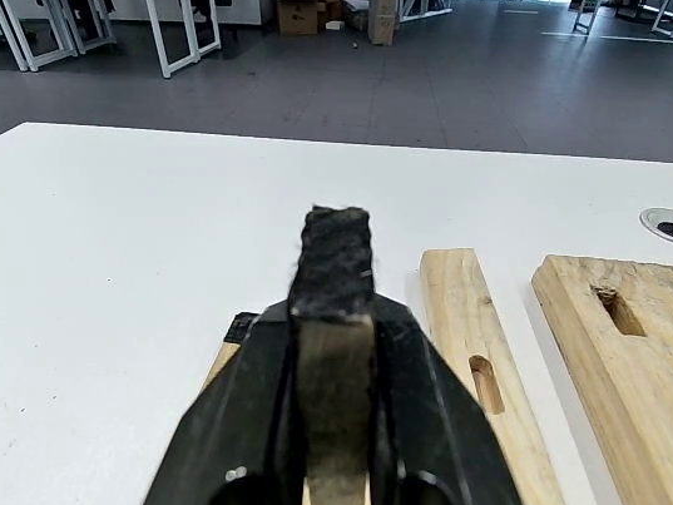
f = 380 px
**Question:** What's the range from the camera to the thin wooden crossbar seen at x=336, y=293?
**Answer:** About 6.1 cm

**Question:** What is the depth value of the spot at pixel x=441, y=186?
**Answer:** About 34.2 cm

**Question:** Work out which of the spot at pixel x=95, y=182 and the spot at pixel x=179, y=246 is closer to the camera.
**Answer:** The spot at pixel x=179, y=246

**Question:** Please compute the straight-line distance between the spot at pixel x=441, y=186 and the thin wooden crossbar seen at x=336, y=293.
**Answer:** About 30.3 cm

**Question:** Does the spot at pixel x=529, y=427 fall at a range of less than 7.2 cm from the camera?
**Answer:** Nope

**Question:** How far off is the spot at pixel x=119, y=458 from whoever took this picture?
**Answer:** About 16.0 cm

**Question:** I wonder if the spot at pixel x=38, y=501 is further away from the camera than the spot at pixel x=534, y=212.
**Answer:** Nope

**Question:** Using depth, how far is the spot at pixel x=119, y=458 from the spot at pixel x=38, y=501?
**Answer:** About 3.1 cm

